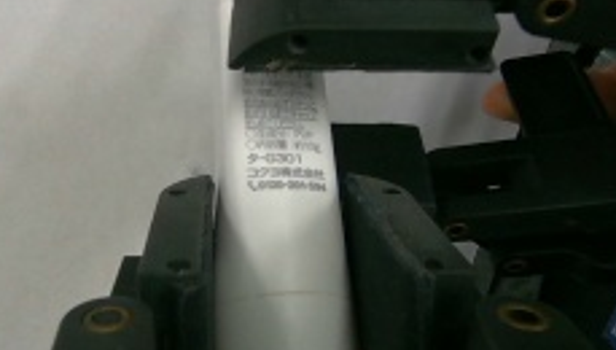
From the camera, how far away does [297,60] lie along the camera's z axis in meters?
0.078

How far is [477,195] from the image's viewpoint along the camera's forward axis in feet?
0.397

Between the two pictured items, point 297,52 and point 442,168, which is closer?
point 297,52

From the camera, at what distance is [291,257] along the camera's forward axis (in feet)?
0.261

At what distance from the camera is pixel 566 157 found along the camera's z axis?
0.128m

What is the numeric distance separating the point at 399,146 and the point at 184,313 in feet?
0.207

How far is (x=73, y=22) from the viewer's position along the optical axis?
165 mm

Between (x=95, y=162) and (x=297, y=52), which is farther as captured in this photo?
(x=95, y=162)

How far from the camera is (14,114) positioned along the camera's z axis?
5.96 inches

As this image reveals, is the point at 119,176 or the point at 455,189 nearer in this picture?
the point at 455,189

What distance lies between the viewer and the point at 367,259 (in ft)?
0.260

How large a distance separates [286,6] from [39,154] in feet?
0.344

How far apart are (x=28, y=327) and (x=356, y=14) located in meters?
0.117

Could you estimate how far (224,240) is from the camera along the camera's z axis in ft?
0.268

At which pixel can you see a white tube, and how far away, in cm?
(286, 305), 7.7 cm

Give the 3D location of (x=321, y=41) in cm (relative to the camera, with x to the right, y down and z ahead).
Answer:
(0.1, -1.7, 7.4)

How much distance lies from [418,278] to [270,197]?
0.026 m

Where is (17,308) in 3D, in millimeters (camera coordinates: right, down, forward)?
(-74, 34, 140)
